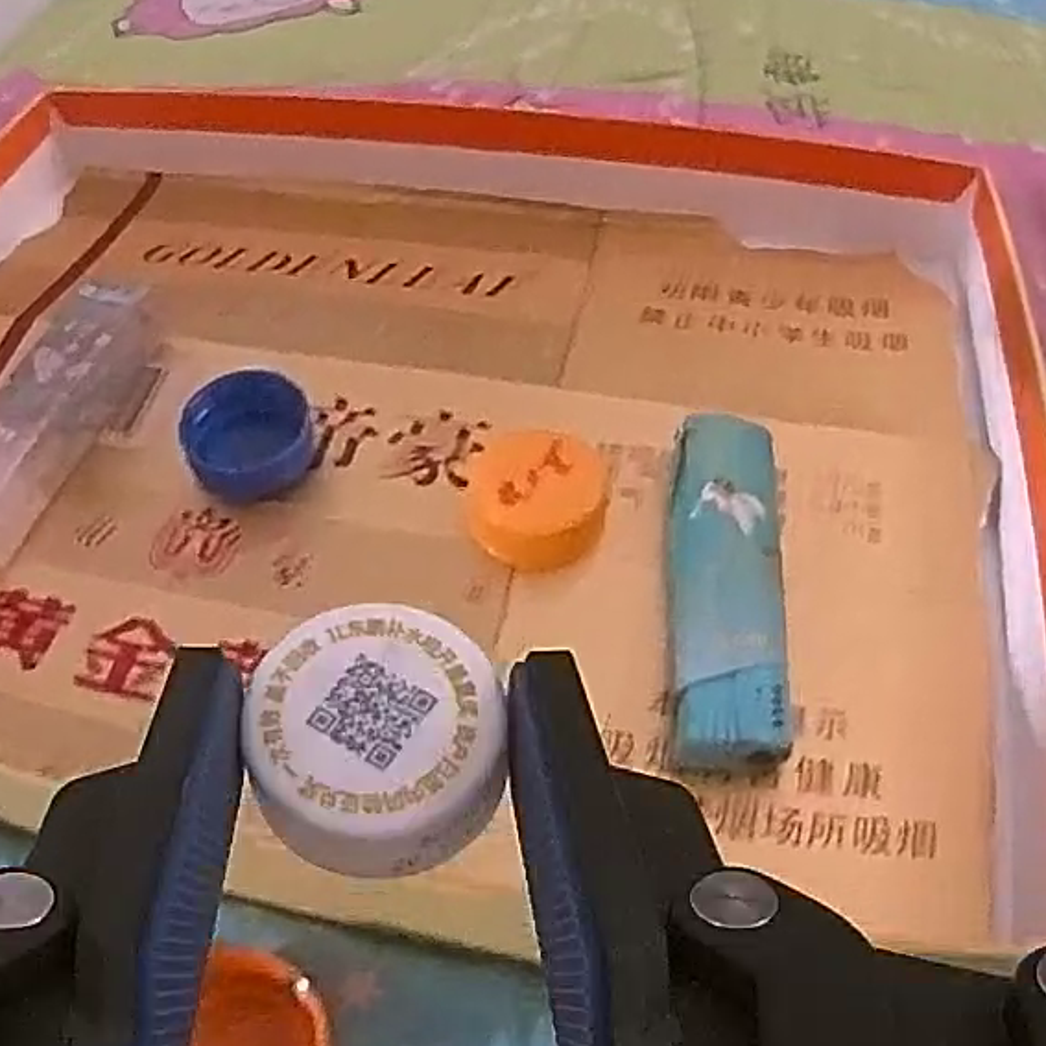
The orange cap at (x=543, y=486), compared to the QR code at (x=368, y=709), appears on the right side in the image.
In image terms, the vertical direction the orange cap at (x=543, y=486) must move to reach the QR code is down.
Along the camera's depth axis, the QR code relative to the orange cap at (x=543, y=486) is closer.
